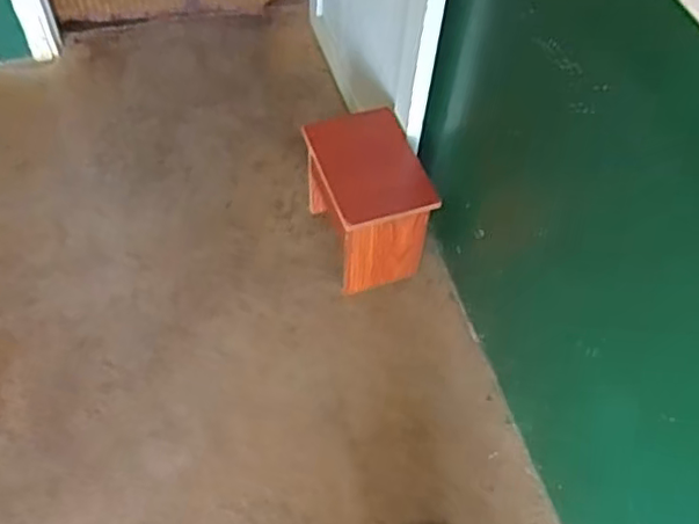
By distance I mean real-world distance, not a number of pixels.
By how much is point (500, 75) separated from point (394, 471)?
0.791 metres

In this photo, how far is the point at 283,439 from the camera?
143.0 centimetres

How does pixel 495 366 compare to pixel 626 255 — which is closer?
pixel 626 255

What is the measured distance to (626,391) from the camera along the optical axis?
3.356 ft

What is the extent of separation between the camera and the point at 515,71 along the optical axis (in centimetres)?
122.0

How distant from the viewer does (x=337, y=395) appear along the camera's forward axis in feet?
4.861

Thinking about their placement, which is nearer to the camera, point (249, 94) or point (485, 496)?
point (485, 496)

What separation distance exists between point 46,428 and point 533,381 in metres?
0.968

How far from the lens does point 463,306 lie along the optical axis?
5.189 ft

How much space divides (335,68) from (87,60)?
738 mm

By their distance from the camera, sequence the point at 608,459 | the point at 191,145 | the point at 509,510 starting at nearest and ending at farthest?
the point at 608,459
the point at 509,510
the point at 191,145

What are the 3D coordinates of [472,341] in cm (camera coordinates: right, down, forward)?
(27.2, 17.6, 154.2)

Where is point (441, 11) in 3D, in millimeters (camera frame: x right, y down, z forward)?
(167, -458, 1271)

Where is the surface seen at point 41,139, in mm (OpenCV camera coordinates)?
(-828, -328, 1871)

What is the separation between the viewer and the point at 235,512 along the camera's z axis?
4.450ft

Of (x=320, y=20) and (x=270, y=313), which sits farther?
(x=320, y=20)

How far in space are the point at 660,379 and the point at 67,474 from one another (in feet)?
3.573

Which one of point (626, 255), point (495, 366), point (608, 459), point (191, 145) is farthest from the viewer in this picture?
point (191, 145)

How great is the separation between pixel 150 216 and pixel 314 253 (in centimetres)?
44.6

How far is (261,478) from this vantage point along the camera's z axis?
4.567 feet

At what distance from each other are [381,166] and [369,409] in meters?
0.520

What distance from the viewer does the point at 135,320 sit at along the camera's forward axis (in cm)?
155.4

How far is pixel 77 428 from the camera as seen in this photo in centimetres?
141.1
